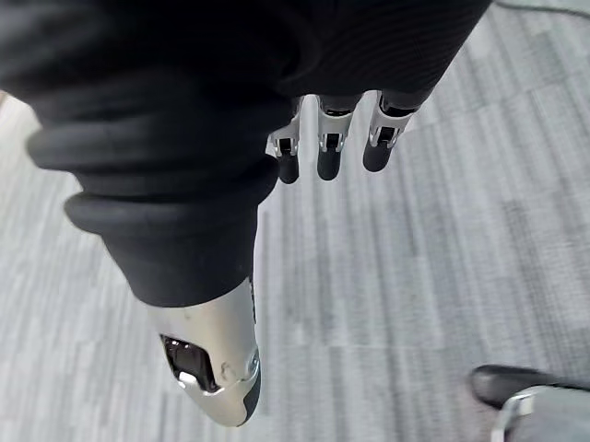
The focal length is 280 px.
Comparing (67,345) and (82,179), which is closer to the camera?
(82,179)

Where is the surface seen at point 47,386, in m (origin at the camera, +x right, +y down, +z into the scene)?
(-0.980, 0.631, 1.122)

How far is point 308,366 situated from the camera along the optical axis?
599mm

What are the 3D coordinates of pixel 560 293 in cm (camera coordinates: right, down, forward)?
(44.2, 9.9, 44.7)

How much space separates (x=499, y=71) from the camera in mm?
596

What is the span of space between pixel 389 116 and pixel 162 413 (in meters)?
0.902

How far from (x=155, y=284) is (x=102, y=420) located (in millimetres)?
1120

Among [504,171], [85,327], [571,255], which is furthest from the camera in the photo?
[85,327]

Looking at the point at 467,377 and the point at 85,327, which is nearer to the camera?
the point at 467,377

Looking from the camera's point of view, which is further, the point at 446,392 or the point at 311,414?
the point at 311,414

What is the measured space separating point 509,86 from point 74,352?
1575 millimetres

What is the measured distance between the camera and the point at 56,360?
1135mm

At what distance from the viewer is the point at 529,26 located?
59.1cm

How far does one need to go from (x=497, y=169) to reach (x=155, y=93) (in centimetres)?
66.8

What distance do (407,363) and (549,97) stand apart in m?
0.584

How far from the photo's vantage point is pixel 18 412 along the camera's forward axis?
1216mm

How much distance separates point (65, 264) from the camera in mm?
1358

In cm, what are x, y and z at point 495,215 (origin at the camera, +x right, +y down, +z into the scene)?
(39.1, -3.2, 52.3)

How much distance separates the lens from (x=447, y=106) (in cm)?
63.0

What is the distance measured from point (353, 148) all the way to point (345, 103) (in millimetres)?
627

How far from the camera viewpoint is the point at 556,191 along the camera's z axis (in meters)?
0.488

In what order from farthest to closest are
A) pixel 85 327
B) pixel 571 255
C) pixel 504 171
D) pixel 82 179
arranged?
pixel 85 327
pixel 504 171
pixel 571 255
pixel 82 179

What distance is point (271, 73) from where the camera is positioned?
48mm
